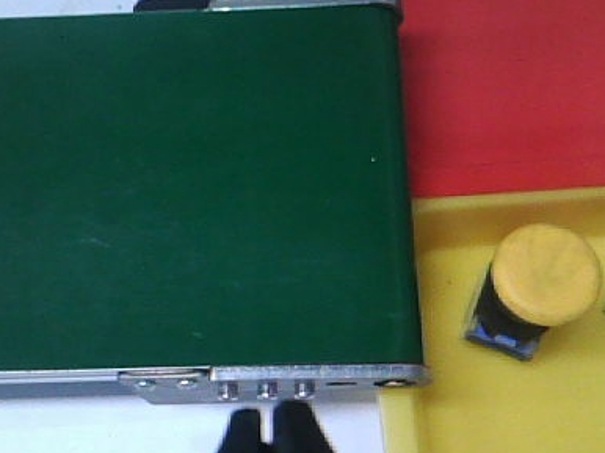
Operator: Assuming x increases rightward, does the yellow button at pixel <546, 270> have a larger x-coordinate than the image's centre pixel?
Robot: yes
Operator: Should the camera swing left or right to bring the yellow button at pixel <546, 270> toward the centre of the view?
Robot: right
